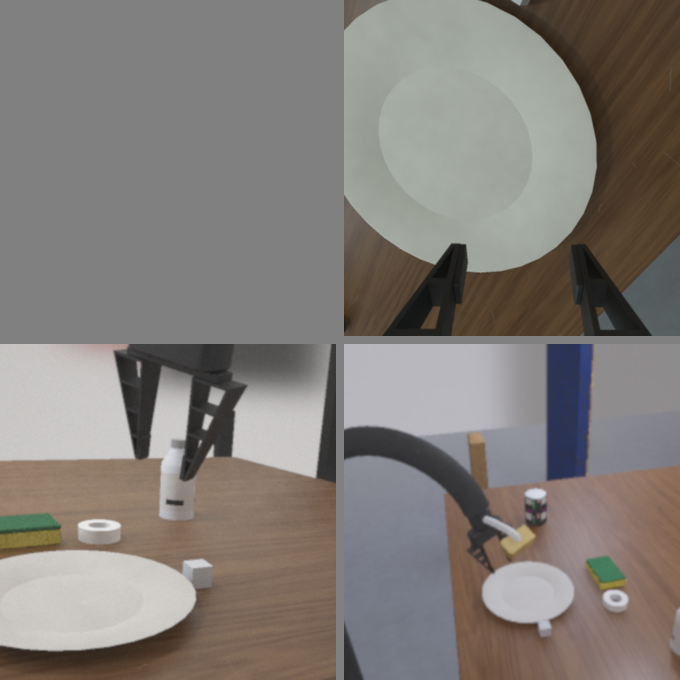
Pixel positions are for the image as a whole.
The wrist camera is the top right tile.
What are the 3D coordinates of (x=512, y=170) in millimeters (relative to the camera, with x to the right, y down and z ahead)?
(0, 3, 296)

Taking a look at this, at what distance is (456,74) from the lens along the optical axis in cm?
27.3

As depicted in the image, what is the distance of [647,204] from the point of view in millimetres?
283

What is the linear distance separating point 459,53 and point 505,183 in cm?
11.0

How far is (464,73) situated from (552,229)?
14.3cm

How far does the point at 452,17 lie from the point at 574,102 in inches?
4.01

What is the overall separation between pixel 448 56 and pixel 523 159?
96 mm

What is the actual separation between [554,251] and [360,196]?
0.609ft

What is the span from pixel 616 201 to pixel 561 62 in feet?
0.395

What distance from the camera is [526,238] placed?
311 millimetres

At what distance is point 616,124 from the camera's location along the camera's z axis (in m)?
0.262

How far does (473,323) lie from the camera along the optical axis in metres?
0.392

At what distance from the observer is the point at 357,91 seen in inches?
11.56

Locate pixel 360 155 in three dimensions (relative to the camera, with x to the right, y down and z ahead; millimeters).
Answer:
(-134, -11, 321)

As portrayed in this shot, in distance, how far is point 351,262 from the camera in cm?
39.9

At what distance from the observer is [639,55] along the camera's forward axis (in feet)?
0.784

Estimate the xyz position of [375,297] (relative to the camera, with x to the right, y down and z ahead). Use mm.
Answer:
(-155, 148, 414)

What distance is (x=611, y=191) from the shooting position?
0.938 ft
